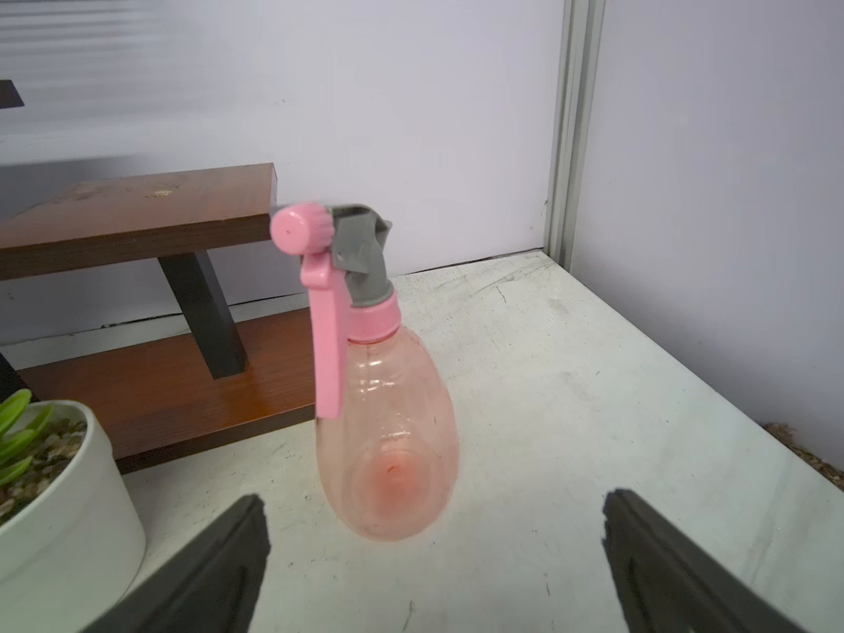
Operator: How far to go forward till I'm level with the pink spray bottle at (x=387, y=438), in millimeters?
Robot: 69 mm.
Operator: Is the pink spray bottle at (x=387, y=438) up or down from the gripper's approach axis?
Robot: Down.
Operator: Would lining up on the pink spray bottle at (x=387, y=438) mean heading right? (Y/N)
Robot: N.
